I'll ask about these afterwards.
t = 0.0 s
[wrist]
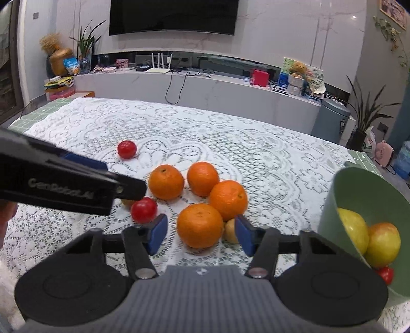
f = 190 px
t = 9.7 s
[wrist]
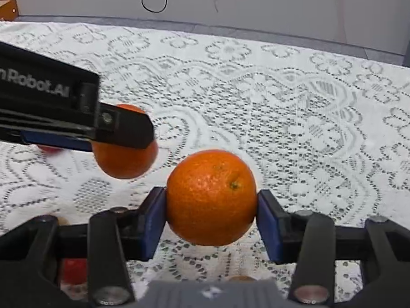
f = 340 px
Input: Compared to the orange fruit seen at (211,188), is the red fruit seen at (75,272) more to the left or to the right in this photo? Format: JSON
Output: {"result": "left"}
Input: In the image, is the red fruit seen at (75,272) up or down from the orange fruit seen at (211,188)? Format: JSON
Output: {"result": "down"}
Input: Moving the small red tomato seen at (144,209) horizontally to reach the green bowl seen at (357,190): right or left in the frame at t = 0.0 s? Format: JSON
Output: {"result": "right"}
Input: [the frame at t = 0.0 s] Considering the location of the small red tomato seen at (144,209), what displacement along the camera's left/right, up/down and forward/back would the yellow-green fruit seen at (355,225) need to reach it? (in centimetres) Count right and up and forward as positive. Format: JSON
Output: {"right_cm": -22.5, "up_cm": 1.6, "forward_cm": 5.0}
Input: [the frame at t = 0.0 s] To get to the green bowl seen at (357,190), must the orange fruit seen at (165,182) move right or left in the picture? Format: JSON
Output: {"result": "right"}
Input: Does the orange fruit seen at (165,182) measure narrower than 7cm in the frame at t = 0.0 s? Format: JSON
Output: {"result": true}
